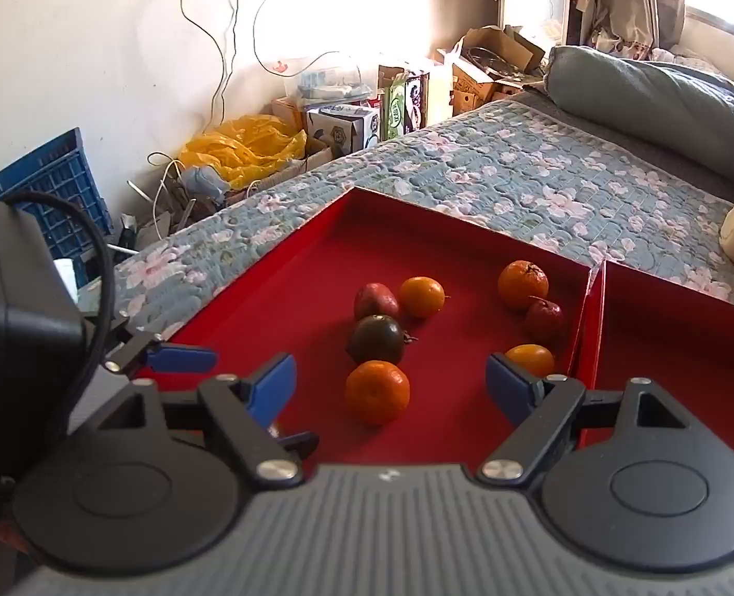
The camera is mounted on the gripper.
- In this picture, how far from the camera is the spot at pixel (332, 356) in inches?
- 10.7 in
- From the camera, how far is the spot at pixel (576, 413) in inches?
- 3.1 in
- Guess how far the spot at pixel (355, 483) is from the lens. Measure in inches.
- 2.2 in
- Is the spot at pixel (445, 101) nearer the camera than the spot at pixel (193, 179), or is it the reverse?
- the spot at pixel (193, 179)
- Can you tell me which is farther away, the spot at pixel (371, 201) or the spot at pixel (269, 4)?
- the spot at pixel (269, 4)
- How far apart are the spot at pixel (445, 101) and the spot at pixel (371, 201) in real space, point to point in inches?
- 59.0 in
